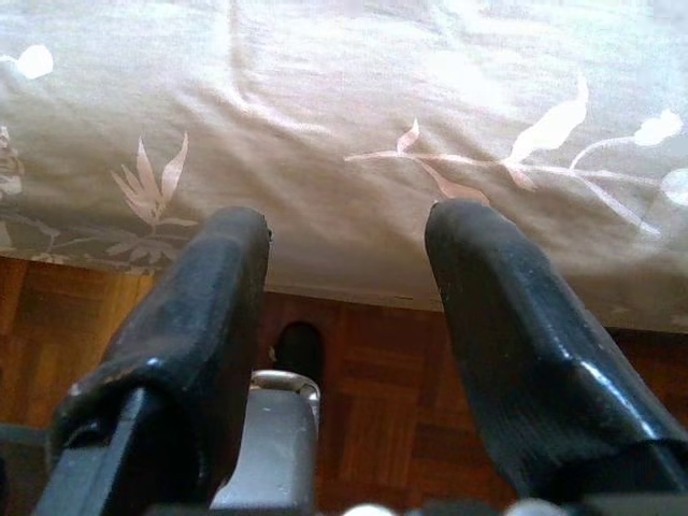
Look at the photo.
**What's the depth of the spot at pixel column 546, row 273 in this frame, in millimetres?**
66 mm

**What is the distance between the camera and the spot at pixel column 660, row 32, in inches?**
9.5 in

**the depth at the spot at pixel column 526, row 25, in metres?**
0.244 m

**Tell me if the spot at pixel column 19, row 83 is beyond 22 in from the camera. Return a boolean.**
False

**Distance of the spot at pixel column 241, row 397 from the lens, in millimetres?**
71 mm

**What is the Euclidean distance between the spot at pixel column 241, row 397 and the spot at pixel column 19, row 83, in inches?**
11.0 in

